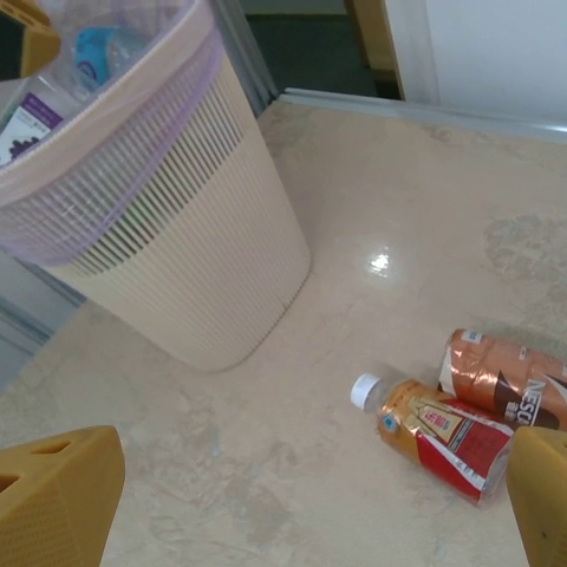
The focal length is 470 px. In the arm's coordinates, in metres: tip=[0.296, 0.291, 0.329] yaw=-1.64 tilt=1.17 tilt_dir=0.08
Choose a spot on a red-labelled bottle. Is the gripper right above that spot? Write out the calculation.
Red-labelled bottle: pixel (444, 438)
Where the gripper would land: below the picture
Error right in the picture ~ 0.011 m
Error up in the picture ~ 0.089 m
Picture right, in the arm's axes = (cos(yaw), sin(yaw)) = (cos(-1.64), sin(-1.64)) = (-0.069, -0.998)
Picture up, in the arm's axes = (-sin(yaw), cos(yaw)) = (0.998, -0.069)
Move = error right * picture right + error up * picture up = 0.011 * (-0.069, -0.998) + 0.089 * (0.998, -0.069) = (0.088, -0.017) m
Goal = tip + move = (0.296, 0.291) + (0.088, -0.017) = (0.384, 0.274) m
Distance to move = sqrt(0.088**2 + (-0.017)**2) = 0.090 m
Lined up (within 0.02 m)? 0.090 >= 0.02, so no
